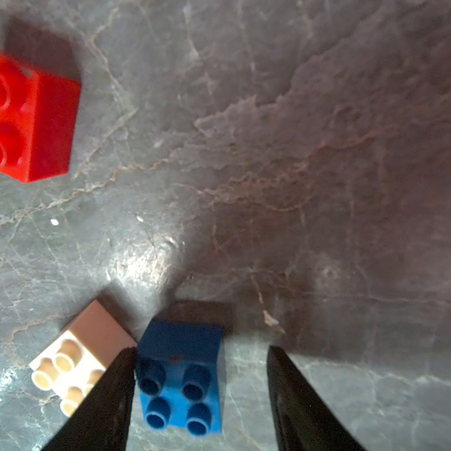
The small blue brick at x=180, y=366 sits 0.8 centimetres from the gripper's fingertips.
